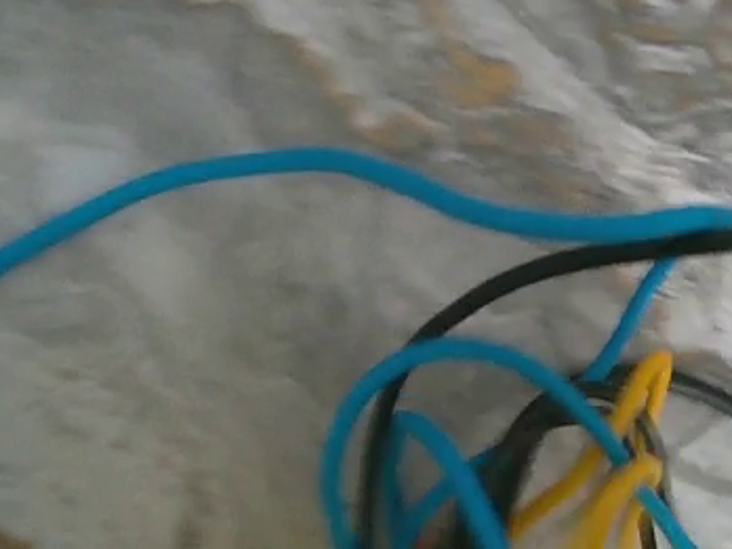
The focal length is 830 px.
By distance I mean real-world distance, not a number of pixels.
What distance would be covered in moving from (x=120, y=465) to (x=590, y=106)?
58mm

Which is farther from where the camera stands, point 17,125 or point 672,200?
point 672,200

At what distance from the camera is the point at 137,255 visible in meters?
0.074

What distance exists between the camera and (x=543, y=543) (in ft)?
0.310

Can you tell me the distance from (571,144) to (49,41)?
0.050 m

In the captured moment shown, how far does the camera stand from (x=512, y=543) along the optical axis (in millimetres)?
93

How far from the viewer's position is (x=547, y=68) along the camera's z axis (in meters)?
0.082

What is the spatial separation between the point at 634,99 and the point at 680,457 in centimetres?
4.5

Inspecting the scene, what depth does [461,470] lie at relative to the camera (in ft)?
0.276

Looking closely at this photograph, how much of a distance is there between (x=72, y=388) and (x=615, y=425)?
5.7 cm

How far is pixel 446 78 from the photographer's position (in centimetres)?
7.9

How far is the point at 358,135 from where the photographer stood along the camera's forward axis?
7.8 centimetres

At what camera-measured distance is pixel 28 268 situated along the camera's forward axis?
71 mm

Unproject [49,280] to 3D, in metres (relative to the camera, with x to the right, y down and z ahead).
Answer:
(-0.027, 0.001, 0.072)

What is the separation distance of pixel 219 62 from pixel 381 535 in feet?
0.164

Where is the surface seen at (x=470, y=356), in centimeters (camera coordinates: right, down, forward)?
(1.1, 0.9, 8.7)

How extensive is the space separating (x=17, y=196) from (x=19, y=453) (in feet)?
0.075

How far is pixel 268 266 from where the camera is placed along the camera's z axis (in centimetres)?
7.8

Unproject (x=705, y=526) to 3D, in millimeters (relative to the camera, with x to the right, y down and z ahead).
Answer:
(45, 33, 104)
